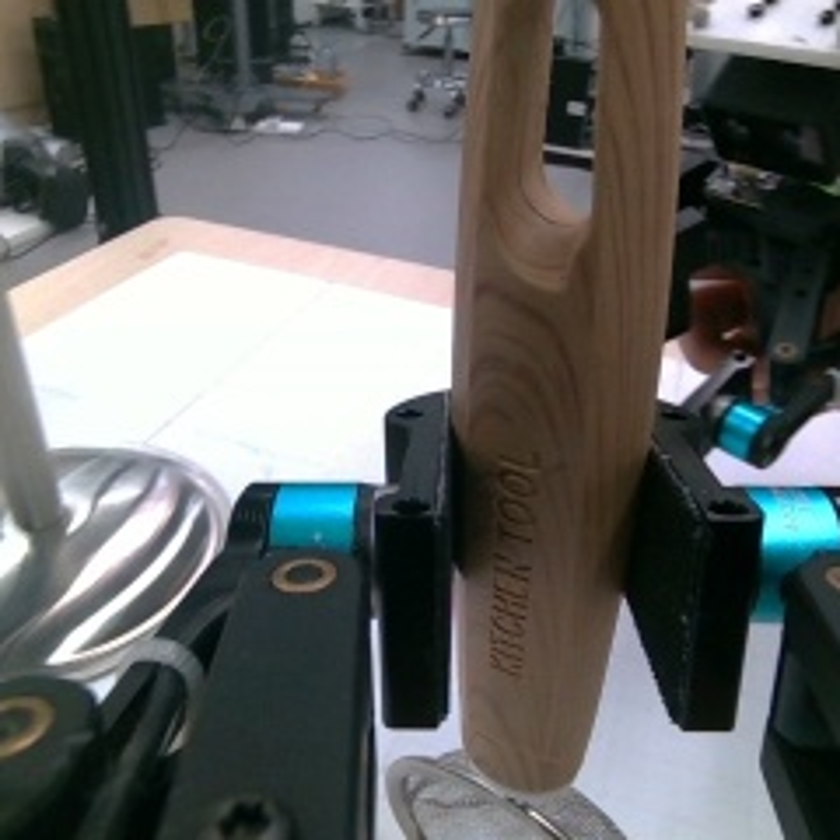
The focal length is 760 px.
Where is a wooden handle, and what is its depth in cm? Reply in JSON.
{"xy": [561, 271], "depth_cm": 8.3}
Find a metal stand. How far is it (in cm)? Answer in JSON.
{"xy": [33, 568], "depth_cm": 29.7}
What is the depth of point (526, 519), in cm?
9.4
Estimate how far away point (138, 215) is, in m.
1.307
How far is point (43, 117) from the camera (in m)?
2.813
